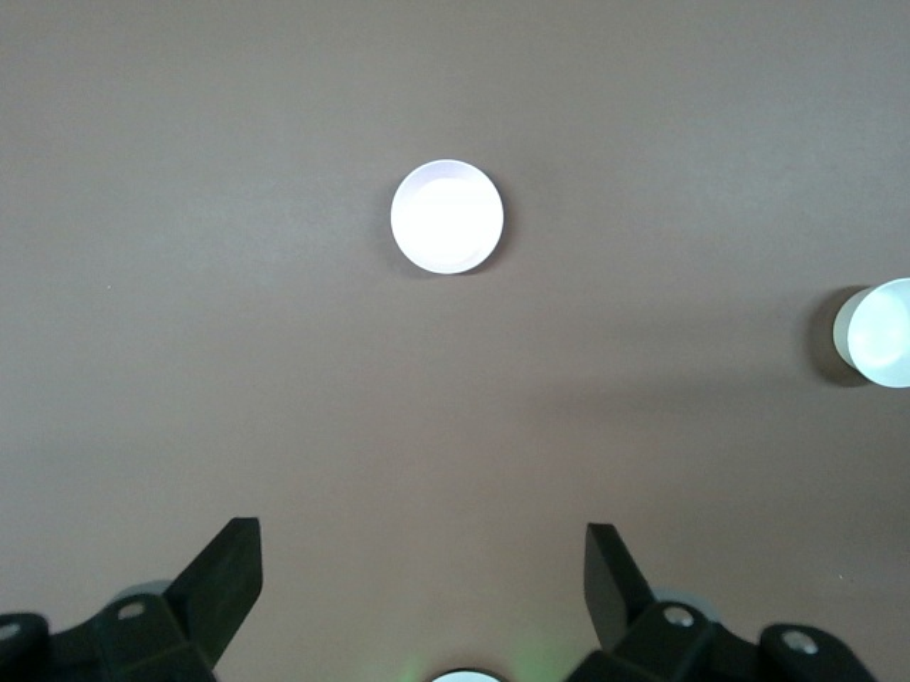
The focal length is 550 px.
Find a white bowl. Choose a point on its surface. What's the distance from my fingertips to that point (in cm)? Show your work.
Where the fingertips would meet: at (424, 555), depth ≈ 16.4 cm
White bowl: at (447, 205), depth ≈ 62.3 cm
Forward = object depth - fingertip depth = 62.3 - 16.4 = 45.9 cm
Right of the fingertips ≈ -0.4 cm
Down from the fingertips ≈ -22.3 cm
Straight-line distance = √(forward² + right² + down²) = √(45.9² + (-0.4)² + (-22.3)²) = 51.0 cm
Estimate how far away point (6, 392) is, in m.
0.68
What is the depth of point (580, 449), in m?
0.66
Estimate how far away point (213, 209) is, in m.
0.64
